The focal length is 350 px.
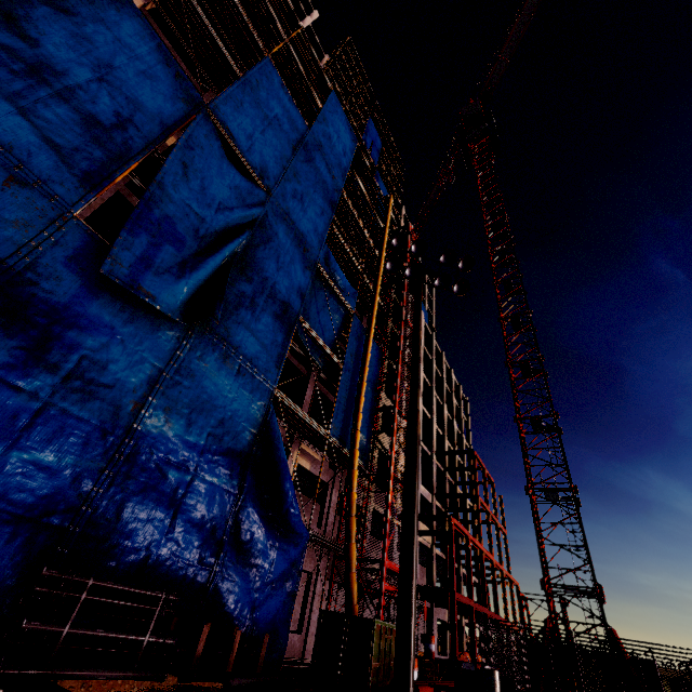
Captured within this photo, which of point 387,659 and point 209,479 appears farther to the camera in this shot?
point 387,659

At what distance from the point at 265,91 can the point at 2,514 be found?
1944cm

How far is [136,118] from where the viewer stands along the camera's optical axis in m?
10.5

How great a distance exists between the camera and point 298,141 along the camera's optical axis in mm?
19375

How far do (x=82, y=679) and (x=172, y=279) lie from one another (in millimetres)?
8470

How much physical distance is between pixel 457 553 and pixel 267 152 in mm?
38069

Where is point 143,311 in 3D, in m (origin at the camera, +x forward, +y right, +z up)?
(9.44, -5.53, 0.93)

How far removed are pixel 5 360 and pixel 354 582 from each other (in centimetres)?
1261

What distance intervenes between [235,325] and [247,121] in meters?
9.87

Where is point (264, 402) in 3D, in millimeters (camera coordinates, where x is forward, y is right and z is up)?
(12727, -3003, -2088)

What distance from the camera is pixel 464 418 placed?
50.8 meters

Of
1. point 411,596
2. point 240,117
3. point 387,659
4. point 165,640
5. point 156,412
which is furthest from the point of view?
point 240,117

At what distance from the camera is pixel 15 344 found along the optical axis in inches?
275

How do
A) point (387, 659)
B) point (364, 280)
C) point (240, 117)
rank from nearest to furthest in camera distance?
1. point (387, 659)
2. point (240, 117)
3. point (364, 280)

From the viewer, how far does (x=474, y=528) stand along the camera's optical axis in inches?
1668

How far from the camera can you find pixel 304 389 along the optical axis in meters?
18.2

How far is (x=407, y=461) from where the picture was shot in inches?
308

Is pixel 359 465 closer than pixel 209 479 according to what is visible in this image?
No

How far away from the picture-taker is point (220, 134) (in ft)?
46.5

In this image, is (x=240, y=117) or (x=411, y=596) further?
(x=240, y=117)

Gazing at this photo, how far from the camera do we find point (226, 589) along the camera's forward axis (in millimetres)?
9750

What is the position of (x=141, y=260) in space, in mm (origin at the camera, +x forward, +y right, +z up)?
(9219, -5459, 2290)

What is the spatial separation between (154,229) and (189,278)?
1588mm
